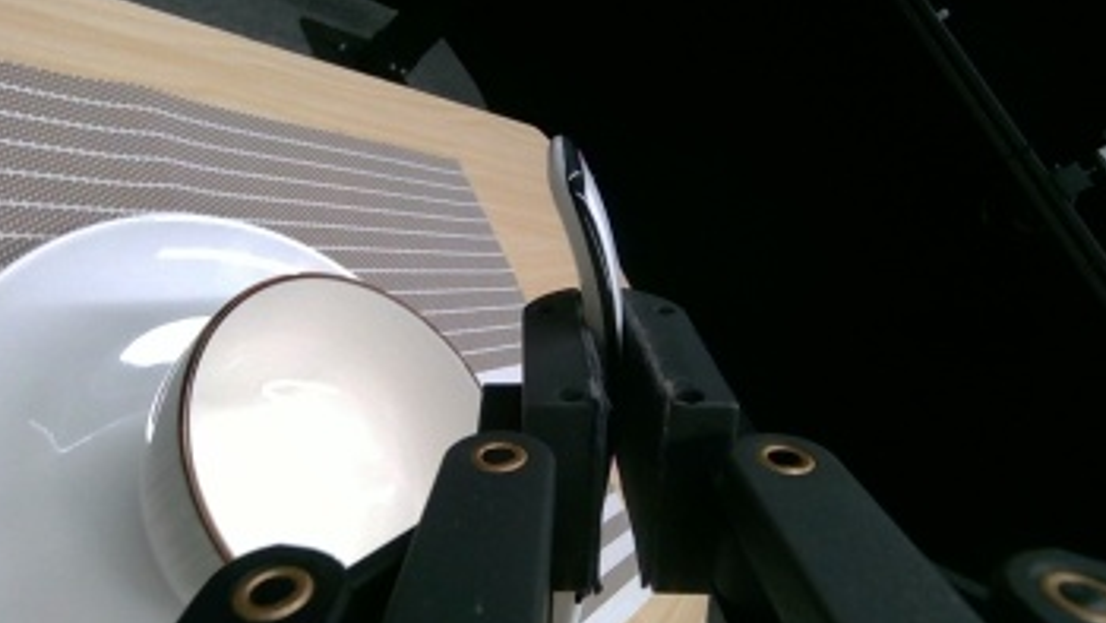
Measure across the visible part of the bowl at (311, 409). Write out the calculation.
Physical span ≈ 11.0 cm
Opposite edges: (143, 460), (475, 381)
Span in pixels = √((475 - 143)² + (460 - 381)²) = 341 px
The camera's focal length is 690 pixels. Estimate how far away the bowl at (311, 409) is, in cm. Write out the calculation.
Depth = focal length × physical span / span in pixels = 690 × 11.0 / 341 = 22.3 cm
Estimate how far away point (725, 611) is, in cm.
7.7
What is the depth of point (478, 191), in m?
0.47
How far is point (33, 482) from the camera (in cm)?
18.9
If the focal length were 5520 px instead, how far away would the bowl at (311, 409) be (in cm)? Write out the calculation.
Depth = focal length × physical span / span in pixels = 5520 × 11.0 / 341 = 178.1 cm
